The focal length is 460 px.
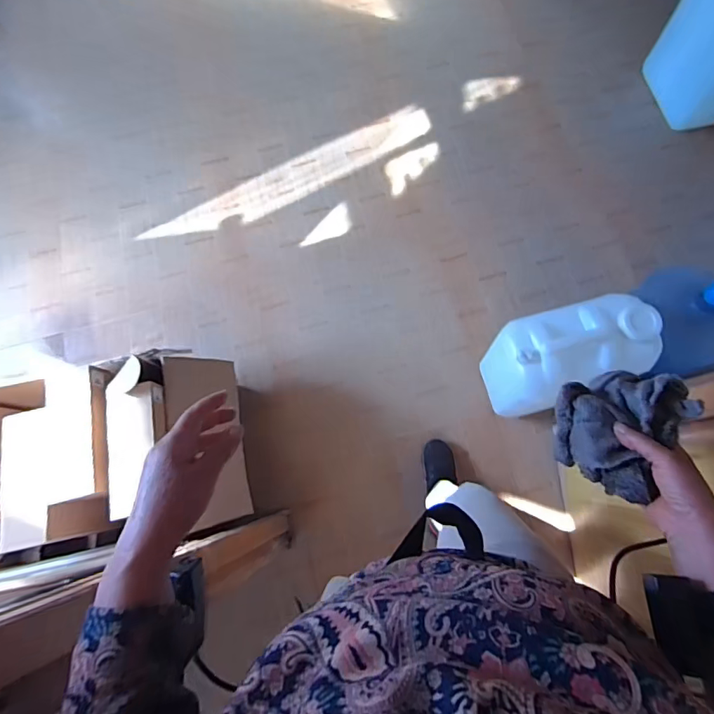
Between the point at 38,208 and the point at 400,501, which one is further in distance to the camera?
the point at 38,208

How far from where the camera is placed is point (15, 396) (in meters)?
1.168

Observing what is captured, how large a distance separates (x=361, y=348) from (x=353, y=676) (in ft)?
3.943

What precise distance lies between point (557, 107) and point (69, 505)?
1830mm

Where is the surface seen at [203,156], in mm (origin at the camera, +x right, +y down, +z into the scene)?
(-538, -721, 1637)

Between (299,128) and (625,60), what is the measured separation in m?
1.261

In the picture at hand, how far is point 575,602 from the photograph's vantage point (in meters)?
0.285

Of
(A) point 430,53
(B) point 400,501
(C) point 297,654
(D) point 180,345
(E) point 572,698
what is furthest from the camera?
(A) point 430,53

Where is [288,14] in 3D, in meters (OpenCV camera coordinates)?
(-0.269, -1.361, 1.723)

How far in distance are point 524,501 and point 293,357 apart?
30.93 inches

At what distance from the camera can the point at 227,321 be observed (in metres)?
1.473

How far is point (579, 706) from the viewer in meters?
0.218

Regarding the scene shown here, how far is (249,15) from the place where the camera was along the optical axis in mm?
1750

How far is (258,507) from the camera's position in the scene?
1321 millimetres

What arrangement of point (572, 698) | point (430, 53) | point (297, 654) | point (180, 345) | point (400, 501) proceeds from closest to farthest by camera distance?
point (572, 698) → point (297, 654) → point (400, 501) → point (180, 345) → point (430, 53)

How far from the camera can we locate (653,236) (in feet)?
4.586

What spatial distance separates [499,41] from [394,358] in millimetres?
1342

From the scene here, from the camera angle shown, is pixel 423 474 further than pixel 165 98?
No

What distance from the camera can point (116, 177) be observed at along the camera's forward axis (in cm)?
163.5

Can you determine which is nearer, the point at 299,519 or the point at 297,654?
the point at 297,654

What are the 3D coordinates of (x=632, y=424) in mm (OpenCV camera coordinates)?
(298, 71, 472)

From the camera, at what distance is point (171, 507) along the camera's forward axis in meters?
0.393

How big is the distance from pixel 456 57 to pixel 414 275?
934mm
